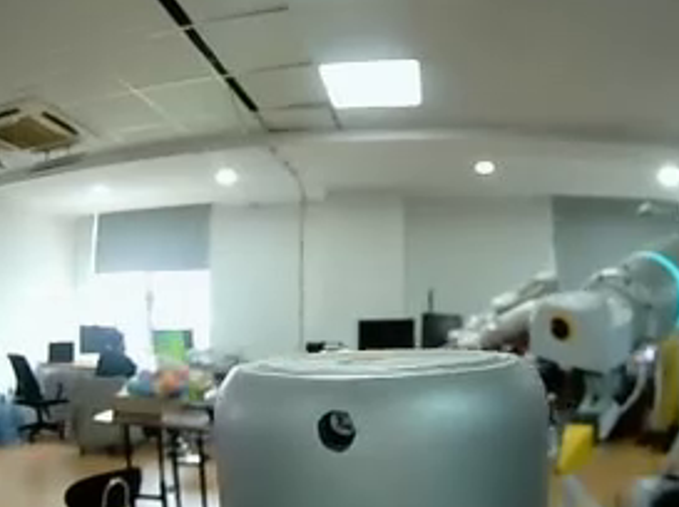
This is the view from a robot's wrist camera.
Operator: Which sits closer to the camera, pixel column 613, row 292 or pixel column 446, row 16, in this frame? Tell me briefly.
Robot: Pixel column 613, row 292.
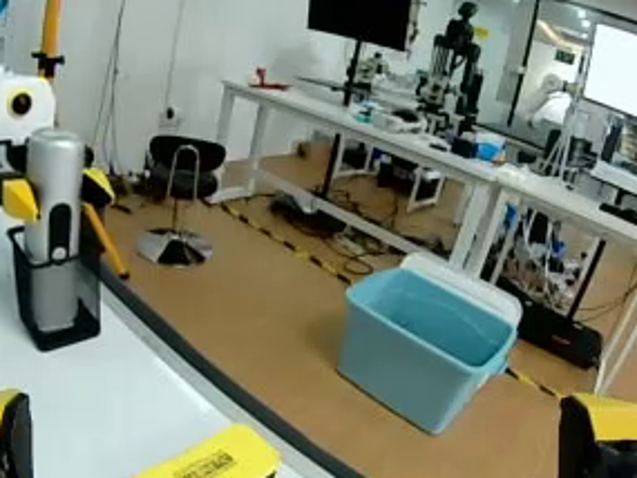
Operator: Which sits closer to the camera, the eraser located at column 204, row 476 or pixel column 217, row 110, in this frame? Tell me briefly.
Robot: The eraser located at column 204, row 476.
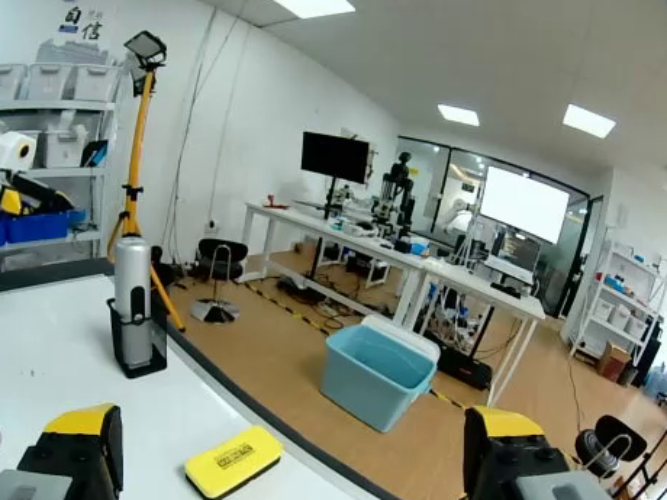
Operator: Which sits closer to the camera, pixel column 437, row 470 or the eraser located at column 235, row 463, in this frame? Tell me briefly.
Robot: The eraser located at column 235, row 463.
